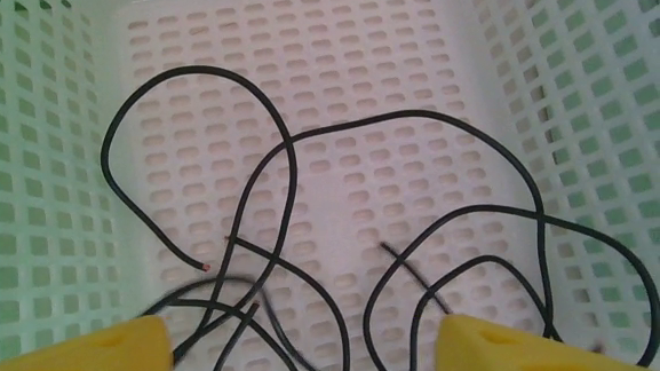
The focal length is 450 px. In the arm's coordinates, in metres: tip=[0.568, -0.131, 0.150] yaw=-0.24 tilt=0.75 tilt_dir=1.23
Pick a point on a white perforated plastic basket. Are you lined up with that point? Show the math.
White perforated plastic basket: pixel (501, 13)
Spot straight below the gripper: (278, 325)
Offset right in the image ≈ 0.111 m
Offset up in the image ≈ 0.148 m
Image right, in the arm's axes = (cos(yaw), sin(yaw)) = (cos(-0.24), sin(-0.24)) = (0.971, -0.238)
Image up, in the arm's axes = (-sin(yaw), cos(yaw)) = (0.238, 0.971)
Move = offset right · image right + offset up · image up = 0.111 · (0.971, -0.238) + 0.148 · (0.238, 0.971) = (0.143, 0.117) m
Target = tip + move = (0.568, -0.131) + (0.143, 0.117) = (0.711, -0.014) m
Distance to move = √(0.143² + 0.117²) = 0.185 m
Lined up (within 0.02 m)? 0.185 ≥ 0.02, so no
